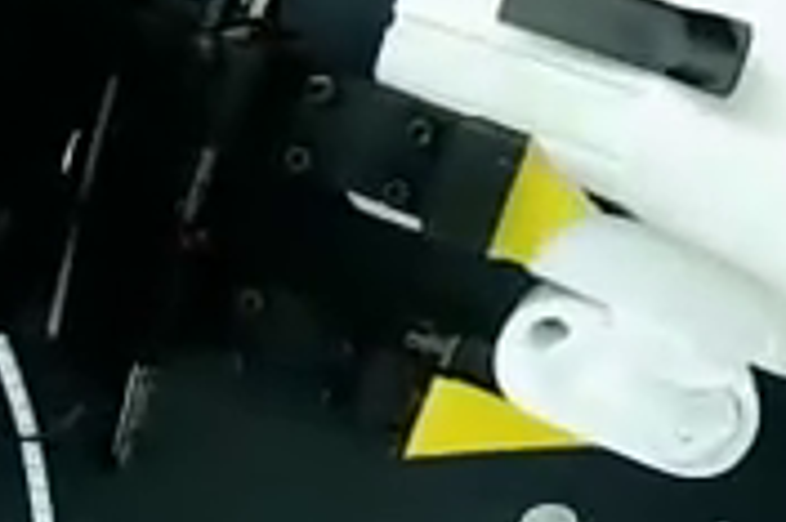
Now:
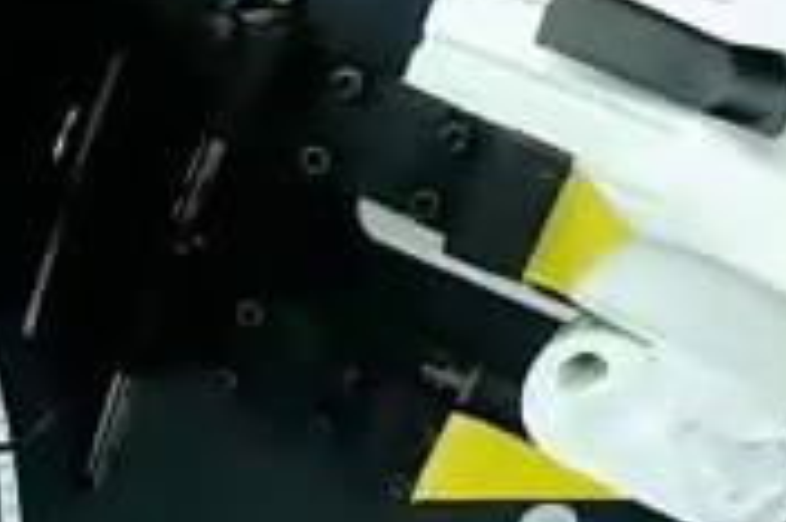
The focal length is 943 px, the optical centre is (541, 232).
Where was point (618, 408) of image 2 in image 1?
[580, 365]
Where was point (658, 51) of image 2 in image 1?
[613, 20]
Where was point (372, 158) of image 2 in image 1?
[348, 153]
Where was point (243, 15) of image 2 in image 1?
[223, 33]
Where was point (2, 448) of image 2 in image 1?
[29, 439]
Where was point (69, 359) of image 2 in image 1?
[88, 356]
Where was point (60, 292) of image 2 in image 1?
[77, 295]
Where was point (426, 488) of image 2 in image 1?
[417, 446]
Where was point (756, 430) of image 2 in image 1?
[705, 379]
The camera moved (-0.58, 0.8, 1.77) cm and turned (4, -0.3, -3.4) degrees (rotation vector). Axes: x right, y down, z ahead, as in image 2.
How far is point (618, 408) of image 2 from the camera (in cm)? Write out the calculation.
In image 1: (580, 365)
Lens distortion: small
Without the rotation = (580, 365) rotated by (-4, 0.3, 3.4) degrees = (575, 435)
Disparity in x = 575 - 618 = -43 px
Pixels from centre = 575 - 541 = 34 px
Depth = (focal length · move right - pixels from centre · move ahead) / disparity = (943 · (-0.58) - 34 · 1.77) / (-43) = (-546.94 - 60.18) / (-43) = -607.12 / (-43) = 14.1 cm
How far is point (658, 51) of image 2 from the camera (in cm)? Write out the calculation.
In image 1: (613, 20)
Lens distortion: small
Without the rotation = (613, 20) rotated by (-4, 0.3, 3.4) degrees = (627, 93)
Disparity in y = 93 - 51 = 42 px
Pixels from centre = 93 - 232 = -139 px
Depth = (focal length · move down - pixels from centre · move ahead) / disparity = (943 · 0.8 - (-139) · 1.77) / 42 = (754.4 - (-246.03)) / 42 = 1000.43 / 42 = 23.8 cm
